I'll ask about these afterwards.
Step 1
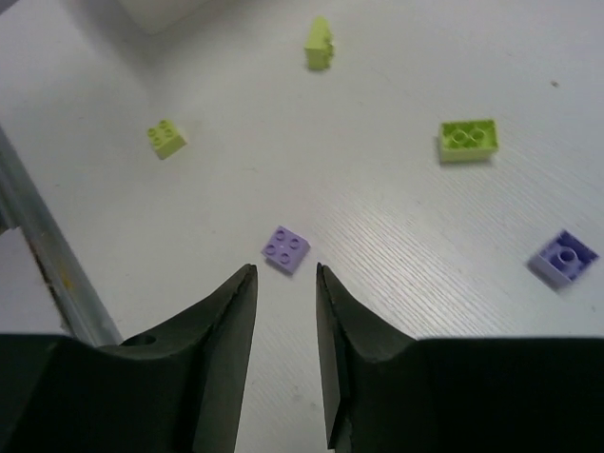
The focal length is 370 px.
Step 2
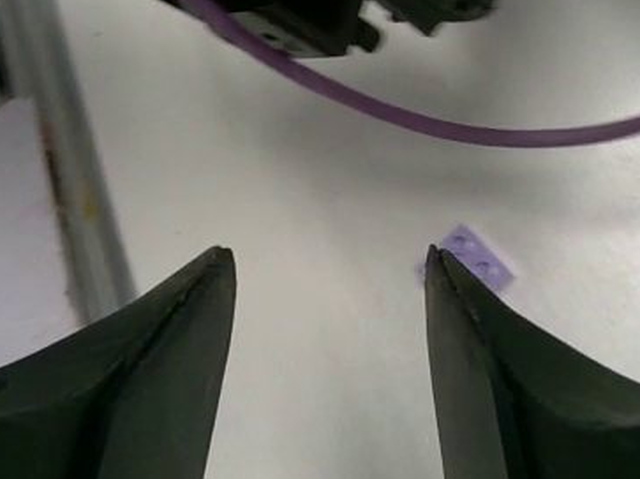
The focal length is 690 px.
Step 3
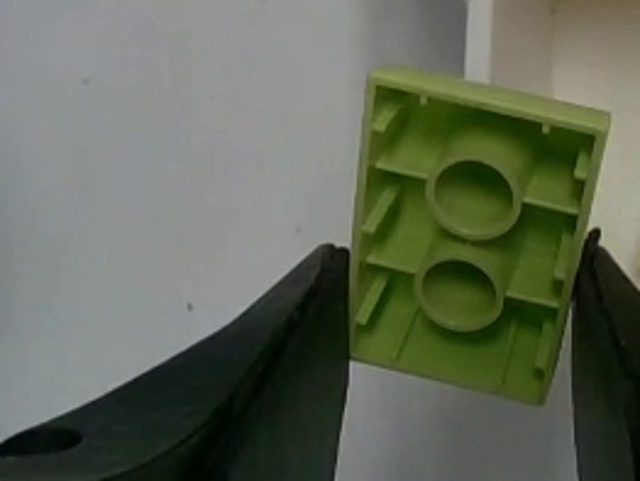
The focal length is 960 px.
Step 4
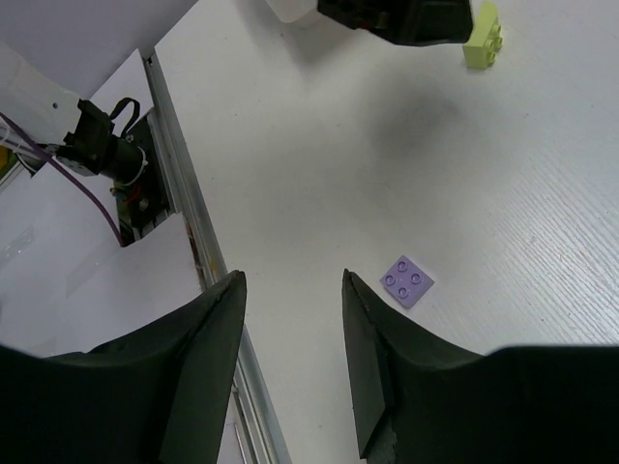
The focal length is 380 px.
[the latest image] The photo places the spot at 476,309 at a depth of 303 mm.
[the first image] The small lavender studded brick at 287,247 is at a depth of 338 mm.
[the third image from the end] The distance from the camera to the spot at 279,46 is 253 mm.
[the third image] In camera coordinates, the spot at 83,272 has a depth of 401 mm.
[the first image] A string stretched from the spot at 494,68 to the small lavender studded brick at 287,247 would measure 283 mm.
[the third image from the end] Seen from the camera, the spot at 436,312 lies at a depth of 129 mm.
